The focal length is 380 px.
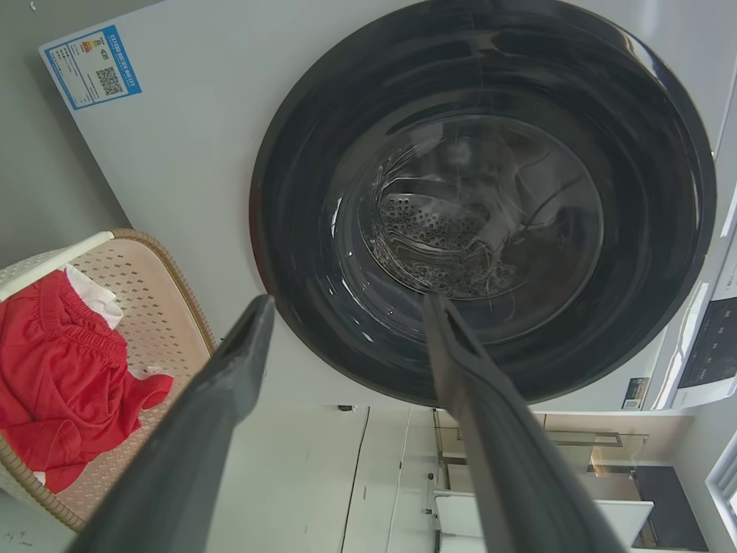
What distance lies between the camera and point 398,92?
360 mm

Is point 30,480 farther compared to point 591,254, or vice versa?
point 591,254

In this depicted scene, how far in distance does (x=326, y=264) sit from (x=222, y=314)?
200 mm

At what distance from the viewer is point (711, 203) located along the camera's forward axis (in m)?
0.331

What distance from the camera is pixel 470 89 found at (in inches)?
13.95

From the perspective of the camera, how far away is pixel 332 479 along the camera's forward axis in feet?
4.396

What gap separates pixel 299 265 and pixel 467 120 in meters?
0.242

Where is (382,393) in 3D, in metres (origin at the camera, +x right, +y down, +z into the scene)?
(0.021, 0.172, 0.539)

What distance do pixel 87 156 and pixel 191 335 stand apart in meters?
0.274

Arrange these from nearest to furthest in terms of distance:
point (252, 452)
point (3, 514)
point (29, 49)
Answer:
point (3, 514) < point (29, 49) < point (252, 452)

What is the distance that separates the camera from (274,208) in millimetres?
414

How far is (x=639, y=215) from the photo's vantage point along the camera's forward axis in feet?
1.202

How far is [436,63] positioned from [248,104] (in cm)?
19.6

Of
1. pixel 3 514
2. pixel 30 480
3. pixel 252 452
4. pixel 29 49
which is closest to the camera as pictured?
pixel 30 480

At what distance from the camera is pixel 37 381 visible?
34.2 cm

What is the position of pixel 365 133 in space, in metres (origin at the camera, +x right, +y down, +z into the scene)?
(-0.003, -0.148, 0.392)

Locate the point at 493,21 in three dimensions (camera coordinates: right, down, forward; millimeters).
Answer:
(103, -211, 316)

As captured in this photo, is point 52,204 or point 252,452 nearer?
point 52,204

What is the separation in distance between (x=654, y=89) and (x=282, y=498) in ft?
3.680

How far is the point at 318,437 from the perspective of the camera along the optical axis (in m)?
1.281

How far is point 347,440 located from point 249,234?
131.7 cm

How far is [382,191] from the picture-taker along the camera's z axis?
18.15 inches

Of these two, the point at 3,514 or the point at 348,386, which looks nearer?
the point at 3,514
